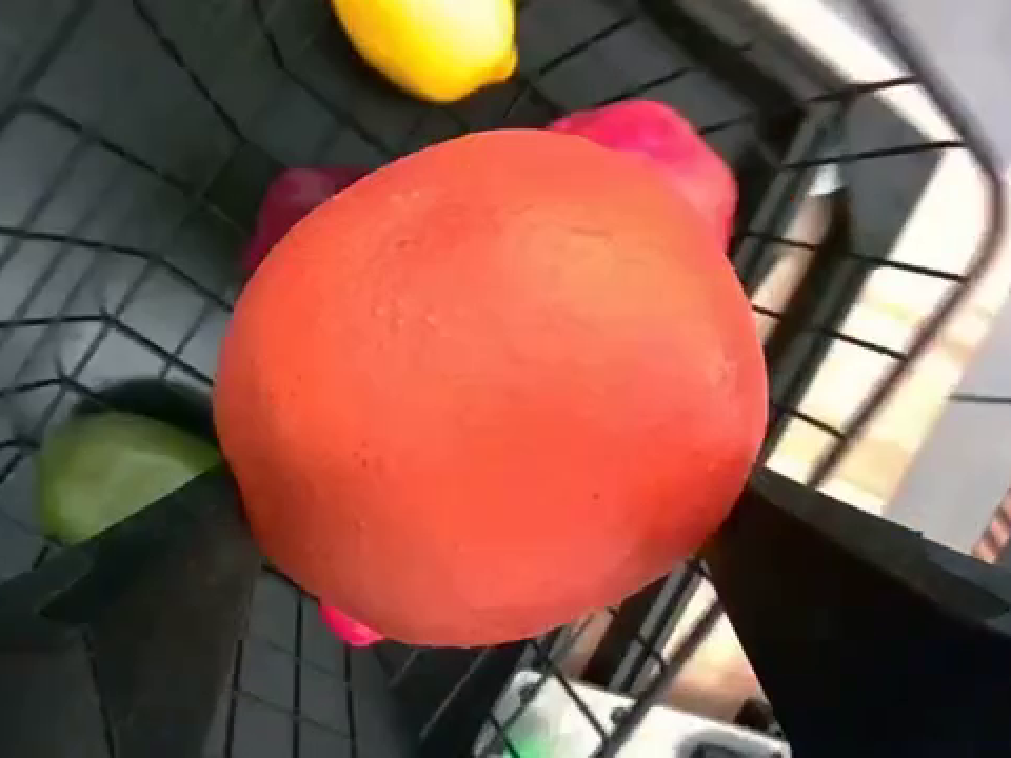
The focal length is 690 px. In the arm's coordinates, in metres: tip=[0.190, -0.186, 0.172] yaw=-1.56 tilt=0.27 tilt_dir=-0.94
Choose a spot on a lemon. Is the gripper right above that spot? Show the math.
Lemon: at (426, 43)
Spot straight below the gripper: (500, 494)
Gap right in the picture ≈ 0.018 m, after correcting for the viewing angle (in raw pixels, the point is left of the landing spot)
Gap up in the picture ≈ 0.104 m
Picture right, in the arm's axes = (cos(yaw), sin(yaw)) = (cos(-1.56), sin(-1.56)) = (0.011, -1.000)
Picture up, in the arm's axes = (-sin(yaw), cos(yaw)) = (1.000, 0.011)
Move = gap right * picture right + gap up * picture up = 0.018 * (0.011, -1.000) + 0.104 * (1.000, 0.011) = (0.104, -0.017) m
New position = tip + move = (0.190, -0.186) + (0.104, -0.017) = (0.294, -0.203) m
Length of the move = sqrt(0.104^2 + (-0.017)^2) = 0.105 m
Lined up (within 0.02 m)? 0.105 >= 0.02, so no
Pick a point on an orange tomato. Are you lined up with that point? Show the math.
Orange tomato: at (491, 388)
Spot straight below the gripper: (500, 494)
Gap right in the picture ≈ -0.010 m
Gap up in the picture ≈ 0.023 m
Picture right, in the arm's axes = (cos(yaw), sin(yaw)) = (cos(-1.56), sin(-1.56)) = (0.011, -1.000)
Picture up, in the arm's axes = (-sin(yaw), cos(yaw)) = (1.000, 0.011)
Move = gap right * picture right + gap up * picture up = -0.010 * (0.011, -1.000) + 0.023 * (1.000, 0.011) = (0.023, 0.010) m
New position = tip + move = (0.190, -0.186) + (0.023, 0.010) = (0.213, -0.176) m
Length of the move = sqrt(0.023^2 + 0.010^2) = 0.025 m
Lined up (within 0.02 m)? 0.025 >= 0.02, so no
